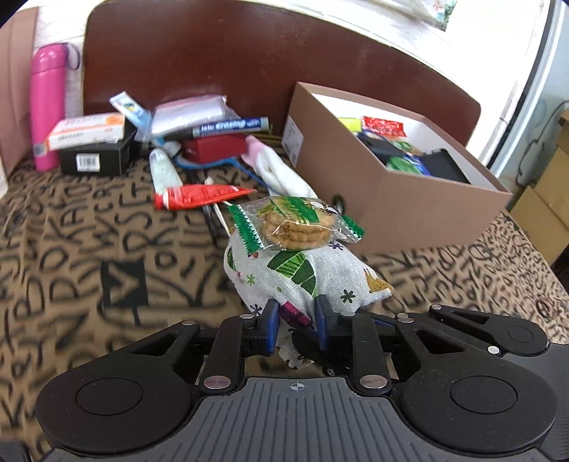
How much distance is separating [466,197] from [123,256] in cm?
37.5

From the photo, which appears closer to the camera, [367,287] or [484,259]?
[367,287]

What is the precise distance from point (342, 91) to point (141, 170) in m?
0.342

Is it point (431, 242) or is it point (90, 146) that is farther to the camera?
point (431, 242)

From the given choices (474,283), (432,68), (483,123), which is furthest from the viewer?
(483,123)

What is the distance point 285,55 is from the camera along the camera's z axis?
33.7 cm

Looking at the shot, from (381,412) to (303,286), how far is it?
9.1cm

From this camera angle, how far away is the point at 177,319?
0.602 feet

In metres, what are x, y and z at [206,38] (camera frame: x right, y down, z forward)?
(-0.128, -0.291, 0.282)

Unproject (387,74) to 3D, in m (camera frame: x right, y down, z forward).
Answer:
(0.170, -0.309, 0.399)

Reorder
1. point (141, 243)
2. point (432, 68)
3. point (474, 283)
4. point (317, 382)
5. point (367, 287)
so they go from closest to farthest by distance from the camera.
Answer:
point (317, 382) < point (367, 287) < point (141, 243) < point (474, 283) < point (432, 68)

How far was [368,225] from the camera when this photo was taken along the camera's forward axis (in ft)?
0.848

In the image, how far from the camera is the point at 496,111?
585mm

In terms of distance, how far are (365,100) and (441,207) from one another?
0.265 meters

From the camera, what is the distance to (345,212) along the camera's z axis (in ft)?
0.891

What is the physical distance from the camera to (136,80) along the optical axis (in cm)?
28.6

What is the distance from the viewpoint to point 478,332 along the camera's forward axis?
0.402 feet

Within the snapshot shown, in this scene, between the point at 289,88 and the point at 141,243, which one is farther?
the point at 289,88

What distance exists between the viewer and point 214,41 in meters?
0.289

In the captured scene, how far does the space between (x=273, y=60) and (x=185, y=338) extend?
1.321 ft

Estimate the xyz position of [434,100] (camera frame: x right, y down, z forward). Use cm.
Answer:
(30.2, -30.8, 46.2)

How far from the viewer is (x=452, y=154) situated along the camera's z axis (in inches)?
16.68

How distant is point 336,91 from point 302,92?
0.082 meters
